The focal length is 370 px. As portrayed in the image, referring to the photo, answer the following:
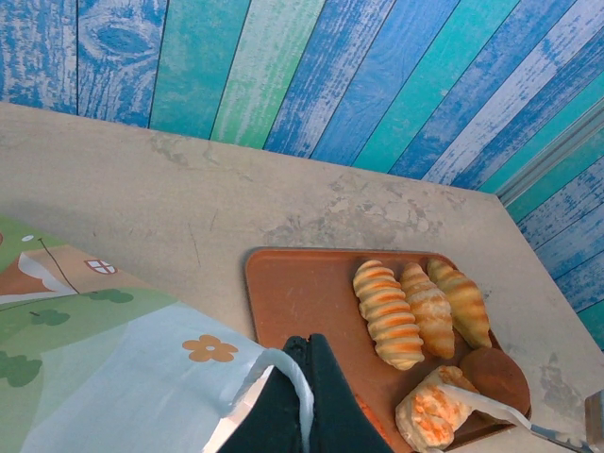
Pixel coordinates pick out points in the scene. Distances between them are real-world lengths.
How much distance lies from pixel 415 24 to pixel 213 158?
14.20 inches

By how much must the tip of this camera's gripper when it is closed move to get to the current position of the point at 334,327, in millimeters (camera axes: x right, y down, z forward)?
(38, 92, 366)

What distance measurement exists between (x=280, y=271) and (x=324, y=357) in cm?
40.4

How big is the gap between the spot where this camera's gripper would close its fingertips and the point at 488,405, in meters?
0.369

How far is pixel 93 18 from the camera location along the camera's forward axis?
1.434 feet

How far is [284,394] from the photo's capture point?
0.065 m

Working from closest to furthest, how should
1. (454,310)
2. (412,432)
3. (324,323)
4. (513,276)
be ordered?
(412,432), (324,323), (454,310), (513,276)

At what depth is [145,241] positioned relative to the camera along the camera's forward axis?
1.409ft

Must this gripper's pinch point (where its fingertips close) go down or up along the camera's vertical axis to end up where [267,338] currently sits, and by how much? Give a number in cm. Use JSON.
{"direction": "down", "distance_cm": 9.2}

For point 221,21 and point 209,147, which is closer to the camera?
point 221,21

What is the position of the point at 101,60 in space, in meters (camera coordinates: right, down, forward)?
(-0.264, -0.216, 0.475)

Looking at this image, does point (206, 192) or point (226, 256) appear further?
point (206, 192)

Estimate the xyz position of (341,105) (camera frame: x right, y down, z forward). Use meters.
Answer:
(0.063, -0.205, 0.621)

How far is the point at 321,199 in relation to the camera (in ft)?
2.002

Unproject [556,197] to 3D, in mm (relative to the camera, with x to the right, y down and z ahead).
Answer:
(579, -67, 836)

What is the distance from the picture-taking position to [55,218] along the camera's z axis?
0.400 m

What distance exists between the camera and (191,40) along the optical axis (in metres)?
0.484

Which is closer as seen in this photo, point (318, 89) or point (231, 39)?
point (231, 39)

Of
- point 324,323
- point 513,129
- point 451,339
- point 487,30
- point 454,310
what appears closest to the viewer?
point 324,323

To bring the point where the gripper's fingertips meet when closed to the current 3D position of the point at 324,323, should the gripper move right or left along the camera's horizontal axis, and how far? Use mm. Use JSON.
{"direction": "right", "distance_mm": 25}

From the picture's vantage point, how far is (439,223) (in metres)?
0.715

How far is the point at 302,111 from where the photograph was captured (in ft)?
2.015

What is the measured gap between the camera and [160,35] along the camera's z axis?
47.0 cm

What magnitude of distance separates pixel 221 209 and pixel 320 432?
46.9 centimetres

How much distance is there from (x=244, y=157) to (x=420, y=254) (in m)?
0.330

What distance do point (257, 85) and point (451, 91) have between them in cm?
34.8

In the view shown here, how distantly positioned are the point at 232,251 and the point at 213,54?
0.897ft
